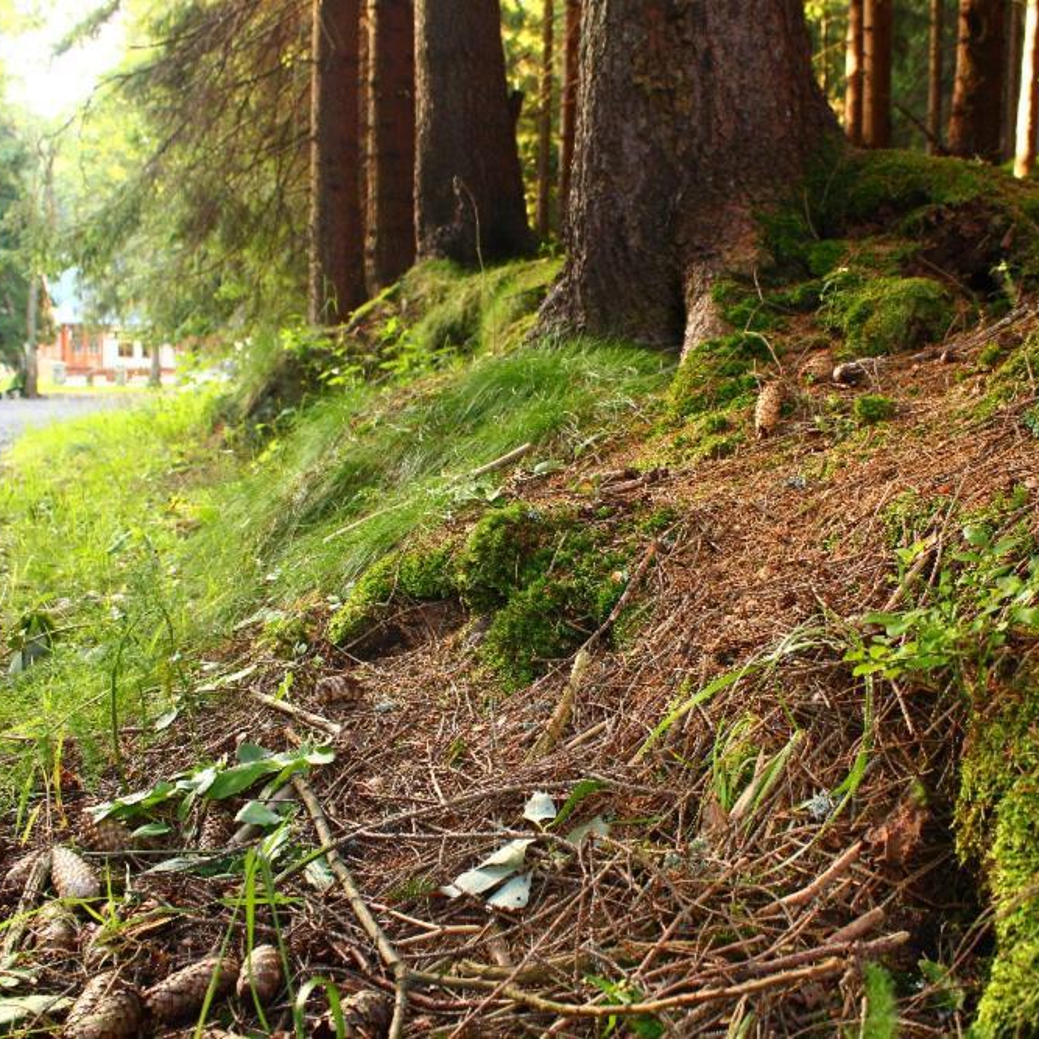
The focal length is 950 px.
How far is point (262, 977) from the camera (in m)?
1.75
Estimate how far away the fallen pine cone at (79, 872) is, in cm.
211.7
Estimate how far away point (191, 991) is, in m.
1.74
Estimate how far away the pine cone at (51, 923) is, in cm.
195.0
